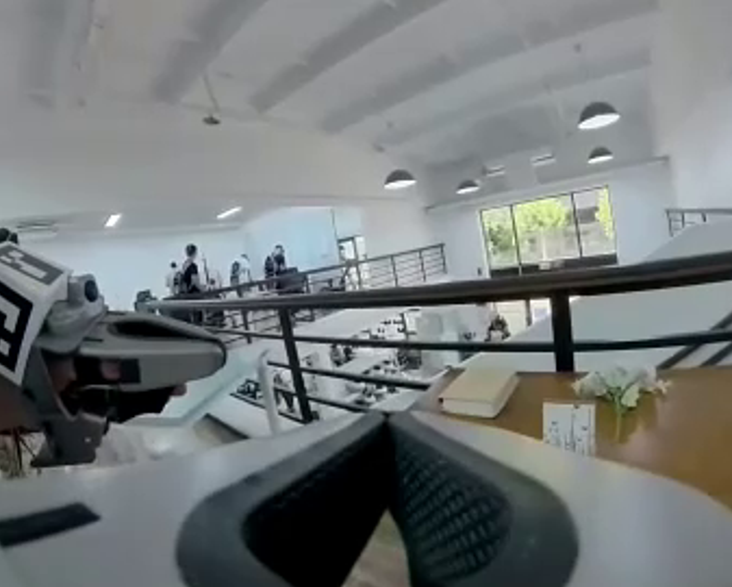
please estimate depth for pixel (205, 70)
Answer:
117.8 in.
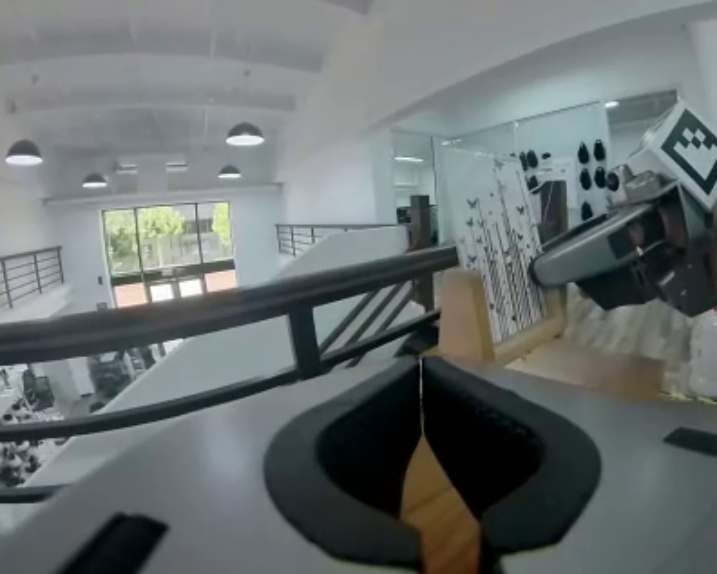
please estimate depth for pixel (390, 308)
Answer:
105.0 in.
